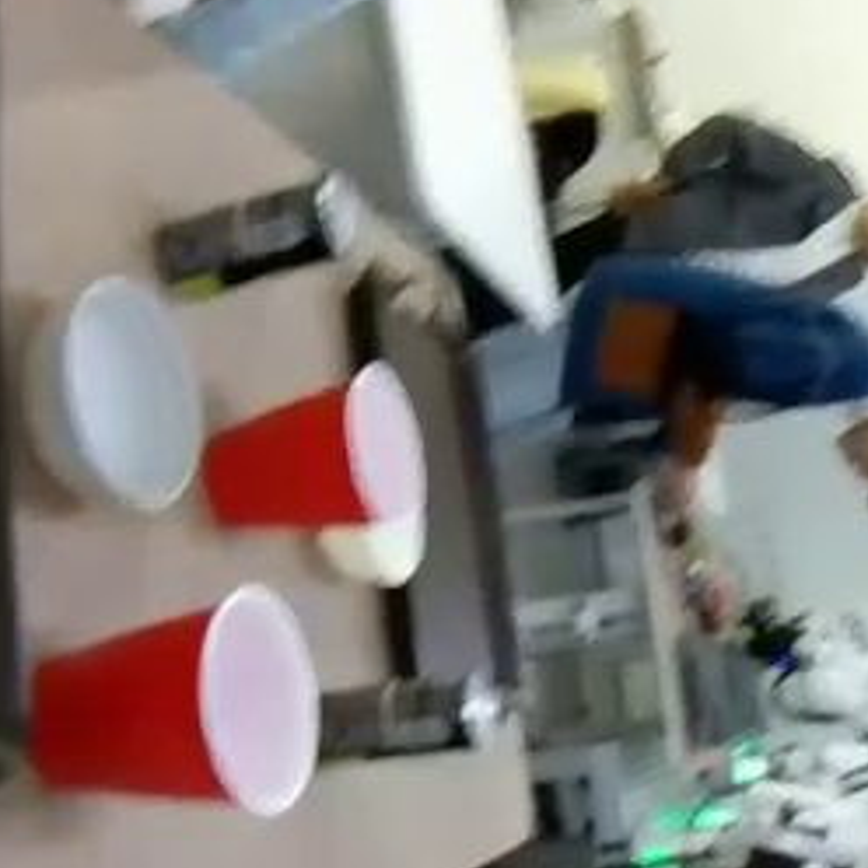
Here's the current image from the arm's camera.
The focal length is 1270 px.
What width must the gripper clear to close on the red cup at (327, 460)?
2.9 inches
Along the viewing direction, how far away is the white bowl at (117, 414)?
24.8 inches
